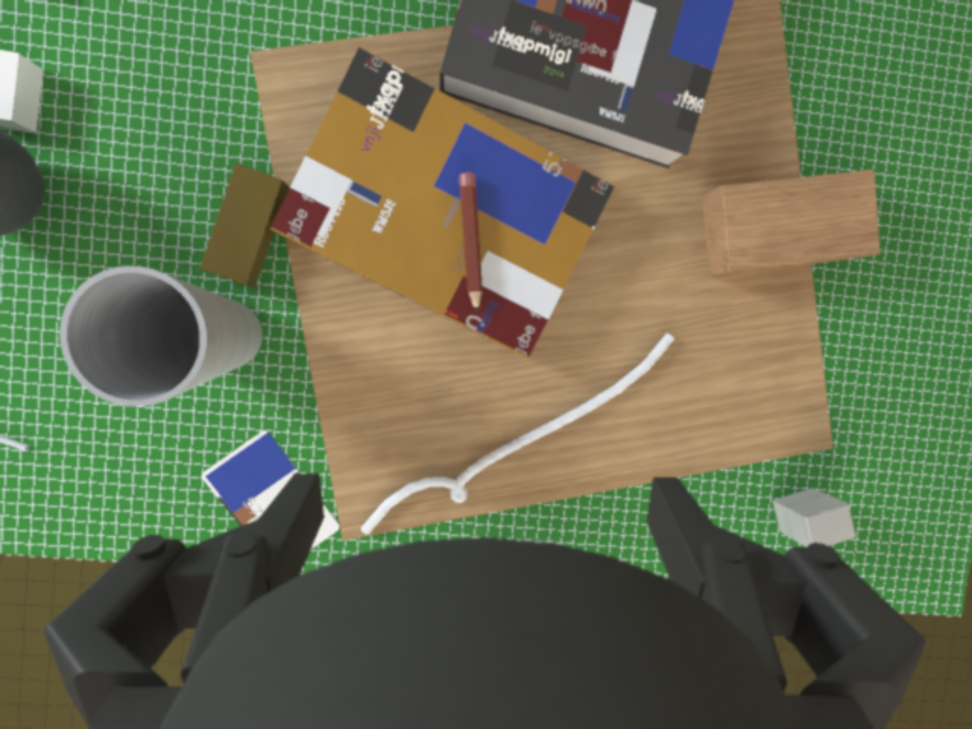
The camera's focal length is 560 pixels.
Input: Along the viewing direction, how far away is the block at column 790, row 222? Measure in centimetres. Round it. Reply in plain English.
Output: Roughly 37 centimeters from the viewpoint.
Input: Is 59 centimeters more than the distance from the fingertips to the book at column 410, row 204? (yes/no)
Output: yes
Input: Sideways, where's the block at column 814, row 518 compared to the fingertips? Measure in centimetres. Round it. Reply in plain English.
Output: 22 centimeters right, approximately.
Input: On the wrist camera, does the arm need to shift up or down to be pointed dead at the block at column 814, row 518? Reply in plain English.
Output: Down.
